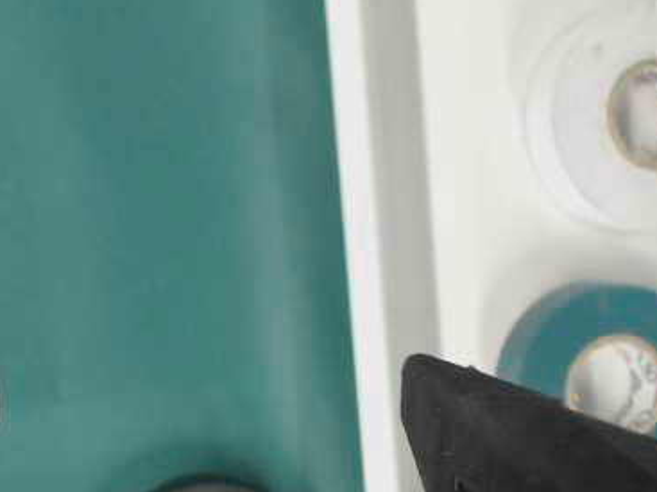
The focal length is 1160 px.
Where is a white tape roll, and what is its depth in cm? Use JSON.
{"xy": [641, 117], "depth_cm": 39.7}
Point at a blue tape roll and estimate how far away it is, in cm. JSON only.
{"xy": [580, 313], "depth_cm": 38.2}
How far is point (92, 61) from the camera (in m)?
0.367
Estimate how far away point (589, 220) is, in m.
0.392
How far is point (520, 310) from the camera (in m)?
0.397
